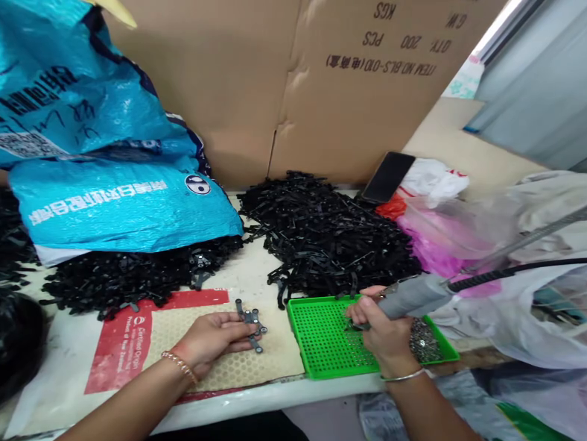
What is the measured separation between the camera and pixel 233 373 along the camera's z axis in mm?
298

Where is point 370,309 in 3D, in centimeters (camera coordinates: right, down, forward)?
(9.7, 15.4, 31.0)

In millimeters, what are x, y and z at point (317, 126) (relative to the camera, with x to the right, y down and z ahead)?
(47, -272, 558)

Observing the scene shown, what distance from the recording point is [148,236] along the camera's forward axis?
337mm

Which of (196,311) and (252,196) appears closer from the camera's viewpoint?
(196,311)

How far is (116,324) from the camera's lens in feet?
1.074

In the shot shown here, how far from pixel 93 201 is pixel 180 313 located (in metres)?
0.280

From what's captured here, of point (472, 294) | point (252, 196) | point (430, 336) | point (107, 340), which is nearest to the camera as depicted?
point (107, 340)

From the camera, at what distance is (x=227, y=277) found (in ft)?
1.472

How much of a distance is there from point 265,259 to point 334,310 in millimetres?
190

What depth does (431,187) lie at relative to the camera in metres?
0.631

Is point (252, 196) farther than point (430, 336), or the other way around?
point (252, 196)

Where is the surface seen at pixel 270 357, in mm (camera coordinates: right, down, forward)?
(-35, 273, 326)

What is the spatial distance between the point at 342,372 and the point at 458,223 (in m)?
0.477

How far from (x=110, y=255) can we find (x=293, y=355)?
36.8cm

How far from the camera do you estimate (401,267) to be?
1.682ft

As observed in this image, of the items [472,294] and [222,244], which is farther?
[472,294]

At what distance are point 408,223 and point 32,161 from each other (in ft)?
2.325

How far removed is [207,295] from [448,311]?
46.3cm

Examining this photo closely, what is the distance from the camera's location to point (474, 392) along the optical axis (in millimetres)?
654

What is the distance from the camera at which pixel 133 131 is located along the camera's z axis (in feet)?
1.083

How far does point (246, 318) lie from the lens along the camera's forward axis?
13.83 inches

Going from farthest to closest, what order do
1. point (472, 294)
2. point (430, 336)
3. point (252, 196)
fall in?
1. point (252, 196)
2. point (472, 294)
3. point (430, 336)
